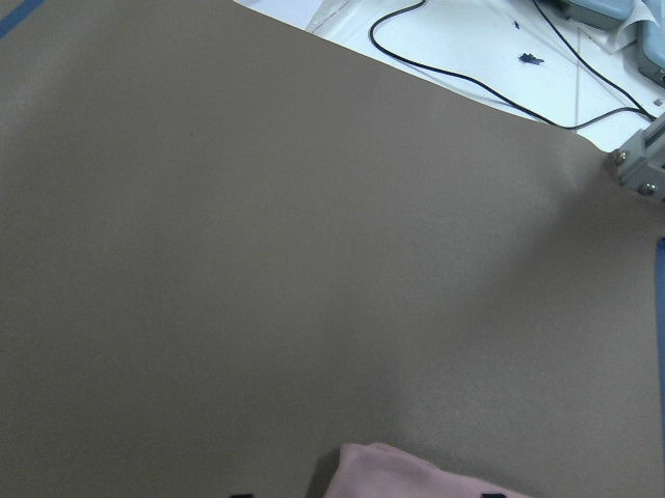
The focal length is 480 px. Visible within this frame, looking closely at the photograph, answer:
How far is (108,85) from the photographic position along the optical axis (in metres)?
0.267

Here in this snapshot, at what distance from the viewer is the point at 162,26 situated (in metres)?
0.295

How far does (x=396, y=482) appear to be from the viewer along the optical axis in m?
0.212

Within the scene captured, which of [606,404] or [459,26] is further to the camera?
[459,26]

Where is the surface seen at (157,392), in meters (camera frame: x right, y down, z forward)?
(-0.074, 0.060, 0.204)

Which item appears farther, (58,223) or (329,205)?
(329,205)

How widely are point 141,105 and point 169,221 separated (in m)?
0.075

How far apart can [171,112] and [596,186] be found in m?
0.276

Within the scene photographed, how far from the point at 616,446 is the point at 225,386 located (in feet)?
0.652

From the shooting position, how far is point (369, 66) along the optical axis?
1.062 ft

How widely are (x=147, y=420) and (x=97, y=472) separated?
25 millimetres

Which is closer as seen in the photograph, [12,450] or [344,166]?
[12,450]

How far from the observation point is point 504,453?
0.229 metres

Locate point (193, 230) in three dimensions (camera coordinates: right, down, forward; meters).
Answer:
(-0.070, -0.011, 0.241)

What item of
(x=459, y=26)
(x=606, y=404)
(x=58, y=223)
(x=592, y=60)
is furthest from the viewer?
(x=592, y=60)

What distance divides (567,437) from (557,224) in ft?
0.420

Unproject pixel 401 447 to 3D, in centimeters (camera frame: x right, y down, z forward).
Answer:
(3.1, 8.9, 21.9)

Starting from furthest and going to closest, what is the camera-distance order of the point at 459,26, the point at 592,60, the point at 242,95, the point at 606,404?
the point at 592,60 > the point at 459,26 > the point at 242,95 > the point at 606,404

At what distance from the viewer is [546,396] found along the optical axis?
0.248 m

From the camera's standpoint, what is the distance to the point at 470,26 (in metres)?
0.556

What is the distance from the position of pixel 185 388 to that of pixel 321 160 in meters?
0.145

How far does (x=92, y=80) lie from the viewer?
266mm

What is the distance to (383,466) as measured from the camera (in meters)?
0.213
